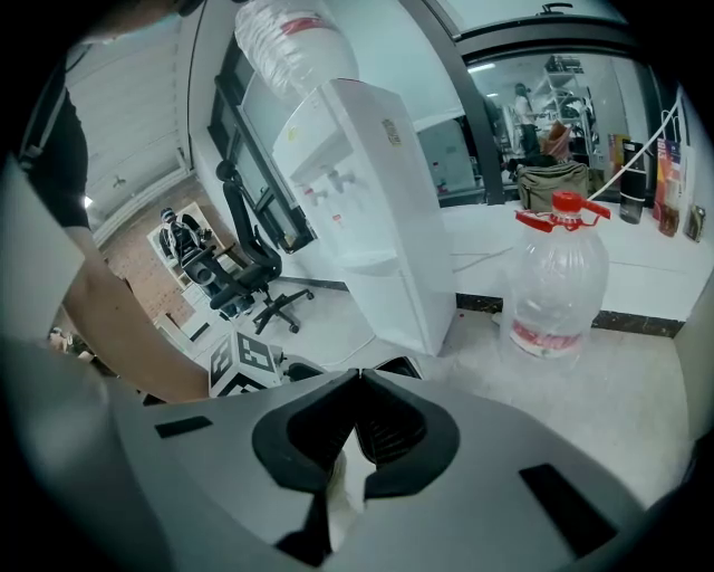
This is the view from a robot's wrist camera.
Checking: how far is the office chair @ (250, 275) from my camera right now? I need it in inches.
Approximately 39.5 in.

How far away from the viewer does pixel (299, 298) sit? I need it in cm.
Approximately 158.7 cm.

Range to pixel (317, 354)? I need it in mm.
Approximately 922 mm.

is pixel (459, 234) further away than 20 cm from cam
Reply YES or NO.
YES.

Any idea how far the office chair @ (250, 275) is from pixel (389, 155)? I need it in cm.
Approximately 108.3 cm.

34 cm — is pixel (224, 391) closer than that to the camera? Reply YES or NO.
YES.

